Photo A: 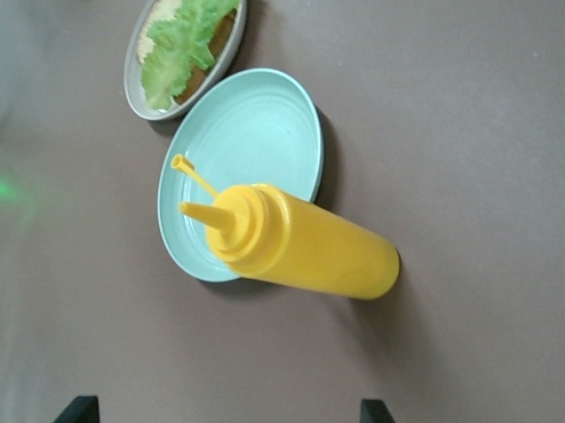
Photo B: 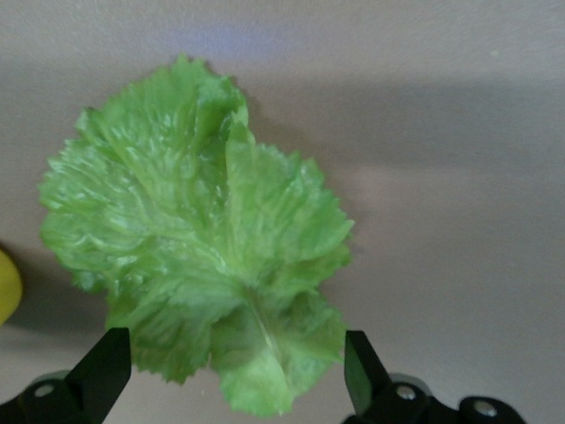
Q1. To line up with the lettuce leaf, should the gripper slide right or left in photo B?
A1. left

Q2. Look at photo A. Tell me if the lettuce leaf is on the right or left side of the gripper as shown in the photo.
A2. left

